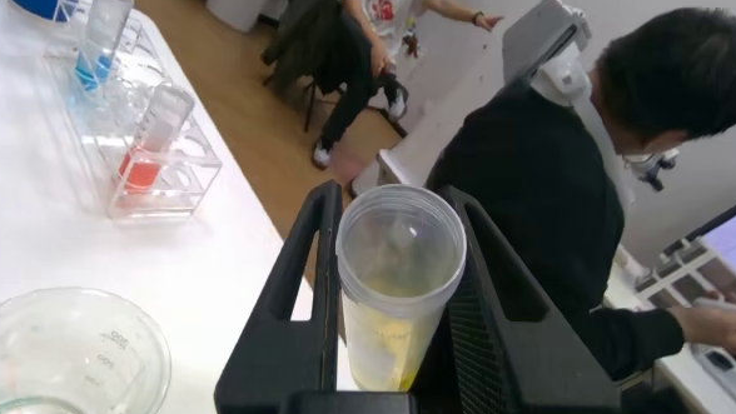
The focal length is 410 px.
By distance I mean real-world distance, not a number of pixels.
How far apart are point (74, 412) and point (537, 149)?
623 millimetres

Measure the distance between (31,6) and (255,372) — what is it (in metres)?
0.593

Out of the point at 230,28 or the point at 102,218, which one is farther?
the point at 230,28

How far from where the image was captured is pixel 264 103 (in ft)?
7.669

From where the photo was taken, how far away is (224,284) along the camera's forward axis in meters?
0.376

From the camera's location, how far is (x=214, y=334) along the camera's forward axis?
334mm

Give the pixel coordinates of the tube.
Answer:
[393, 313]

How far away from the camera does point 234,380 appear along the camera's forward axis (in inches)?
2.84

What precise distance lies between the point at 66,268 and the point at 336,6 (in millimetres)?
2221

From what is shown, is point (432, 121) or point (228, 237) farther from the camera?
point (432, 121)

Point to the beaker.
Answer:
[61,363]

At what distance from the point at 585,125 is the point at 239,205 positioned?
0.525 m

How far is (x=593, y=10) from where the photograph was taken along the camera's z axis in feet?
8.839

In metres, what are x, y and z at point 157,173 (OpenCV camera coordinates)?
(-0.186, -0.030, 0.354)

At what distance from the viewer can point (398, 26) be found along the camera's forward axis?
2381 millimetres

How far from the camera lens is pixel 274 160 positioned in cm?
197.5

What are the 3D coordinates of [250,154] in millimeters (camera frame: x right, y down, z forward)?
(-545, -244, 1884)

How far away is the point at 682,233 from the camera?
2.388 metres

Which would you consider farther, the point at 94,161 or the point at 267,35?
the point at 267,35
